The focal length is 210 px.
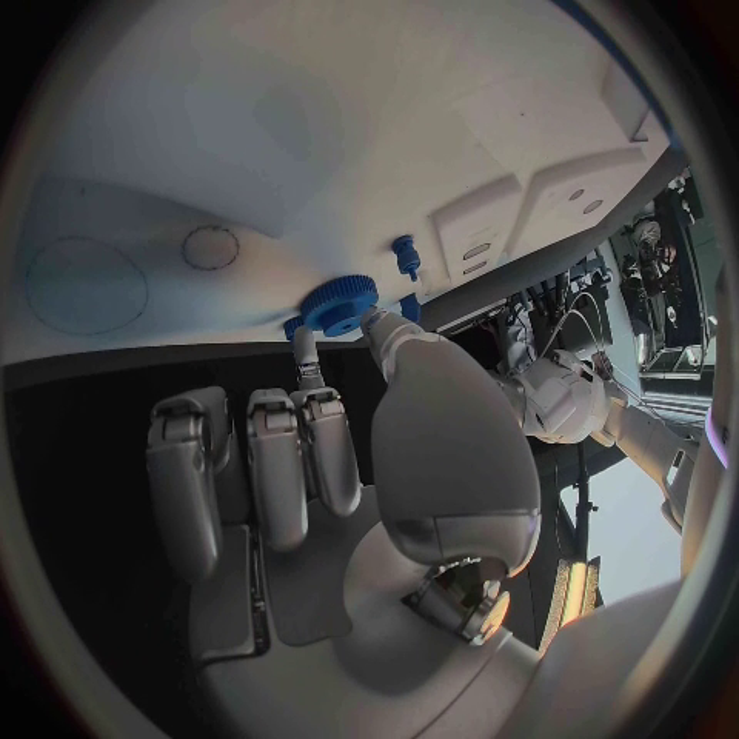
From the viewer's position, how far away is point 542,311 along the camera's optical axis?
0.579m

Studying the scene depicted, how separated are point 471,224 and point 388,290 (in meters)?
0.096

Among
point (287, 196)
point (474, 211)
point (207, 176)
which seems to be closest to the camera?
point (207, 176)

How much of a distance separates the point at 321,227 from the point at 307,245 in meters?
0.013

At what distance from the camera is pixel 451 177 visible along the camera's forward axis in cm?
7.8

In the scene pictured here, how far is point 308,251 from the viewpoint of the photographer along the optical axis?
0.334 feet

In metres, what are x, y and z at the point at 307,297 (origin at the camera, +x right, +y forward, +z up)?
(-0.042, 0.149, 0.043)

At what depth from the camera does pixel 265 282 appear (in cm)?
11.0

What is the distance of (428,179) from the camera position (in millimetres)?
76

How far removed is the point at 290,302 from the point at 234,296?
44mm

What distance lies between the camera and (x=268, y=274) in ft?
0.343

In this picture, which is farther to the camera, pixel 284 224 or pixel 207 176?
pixel 284 224

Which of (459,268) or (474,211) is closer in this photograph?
(474,211)

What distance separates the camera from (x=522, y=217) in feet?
0.374

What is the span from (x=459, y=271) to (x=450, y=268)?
0.021m

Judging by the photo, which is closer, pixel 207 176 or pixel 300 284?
pixel 207 176

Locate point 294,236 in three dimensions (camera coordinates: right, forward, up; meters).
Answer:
(-0.032, 0.086, 0.049)

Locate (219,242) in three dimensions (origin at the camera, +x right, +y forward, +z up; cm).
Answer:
(-5.9, 6.8, 4.2)

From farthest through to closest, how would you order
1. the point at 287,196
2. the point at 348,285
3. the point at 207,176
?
the point at 348,285 → the point at 287,196 → the point at 207,176

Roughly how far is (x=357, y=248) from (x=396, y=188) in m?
0.042

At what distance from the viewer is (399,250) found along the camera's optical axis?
0.394ft

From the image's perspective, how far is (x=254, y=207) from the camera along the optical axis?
0.202 feet

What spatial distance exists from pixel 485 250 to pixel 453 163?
10.5cm
